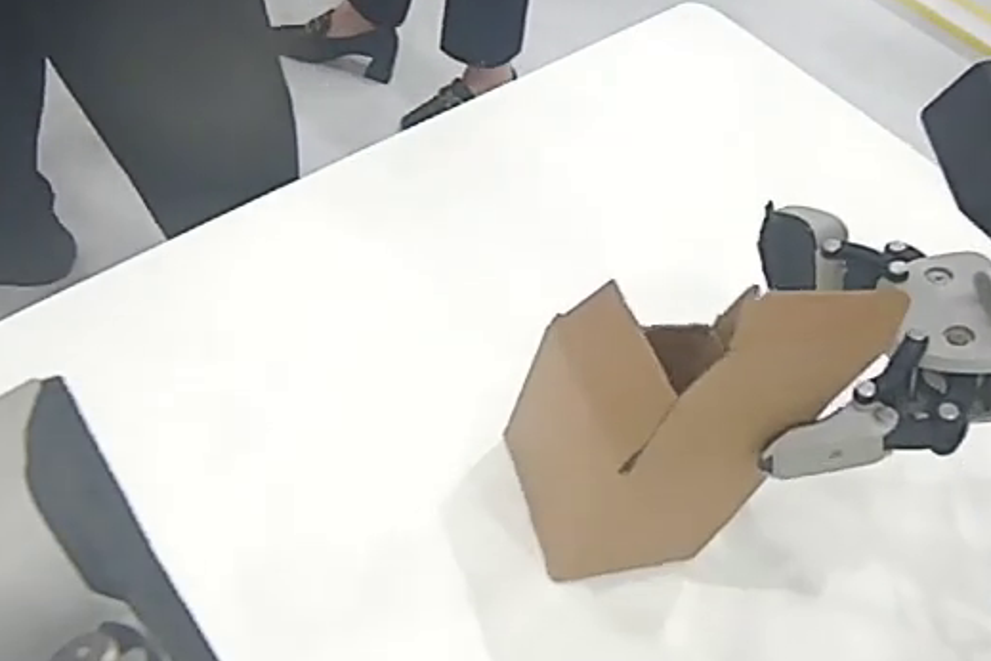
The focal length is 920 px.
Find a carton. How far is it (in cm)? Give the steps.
Location: (623, 451)
Endpoints: (581, 302), (760, 468)
Size in the image = √((760 - 581)² + (468 - 302)²) = 244 px
Real size ≈ 10.0 cm
Distance = focal length · real size / size in the image = 920 · 10.0 / 244 = 37.7 cm
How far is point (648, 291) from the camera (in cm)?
55.6
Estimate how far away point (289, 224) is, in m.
0.479
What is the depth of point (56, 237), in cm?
112.6
